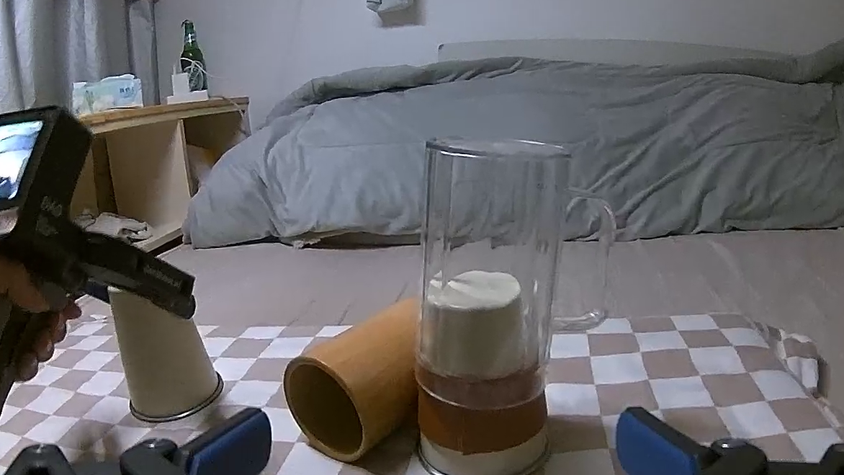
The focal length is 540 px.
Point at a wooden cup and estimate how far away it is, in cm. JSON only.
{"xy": [350, 391], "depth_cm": 28.7}
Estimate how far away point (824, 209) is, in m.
0.911
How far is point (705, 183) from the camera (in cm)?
98.1
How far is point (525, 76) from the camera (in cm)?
121.2
